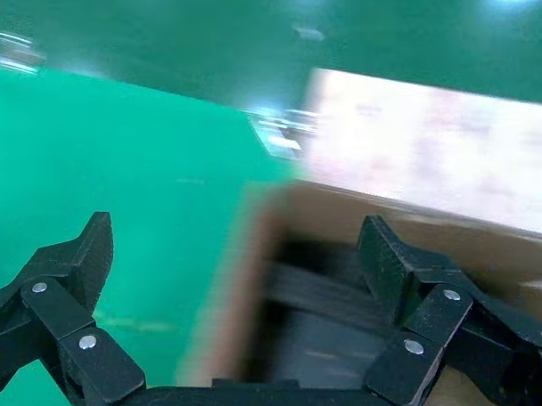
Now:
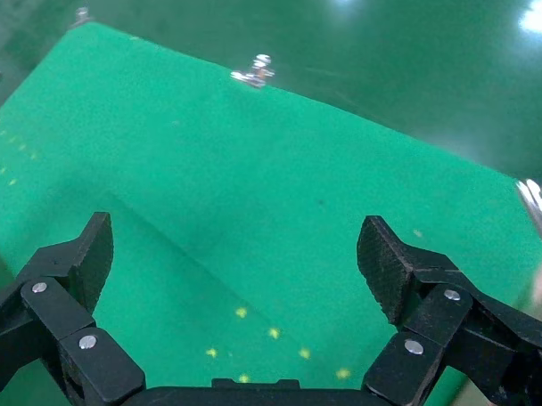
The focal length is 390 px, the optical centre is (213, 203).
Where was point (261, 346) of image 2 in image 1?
hidden
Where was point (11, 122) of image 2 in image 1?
out of view
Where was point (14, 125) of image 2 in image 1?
out of view
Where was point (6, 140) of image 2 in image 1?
out of view
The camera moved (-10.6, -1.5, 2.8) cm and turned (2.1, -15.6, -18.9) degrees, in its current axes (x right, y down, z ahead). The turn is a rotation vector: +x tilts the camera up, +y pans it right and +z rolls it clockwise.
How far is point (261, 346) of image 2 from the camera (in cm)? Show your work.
Same point in image 1: hidden, so can't triangulate
Depth by eye ≈ 51.7 cm
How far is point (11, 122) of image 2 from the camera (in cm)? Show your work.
Same point in image 1: out of view, so can't triangulate
Depth by eye ≈ 112.5 cm
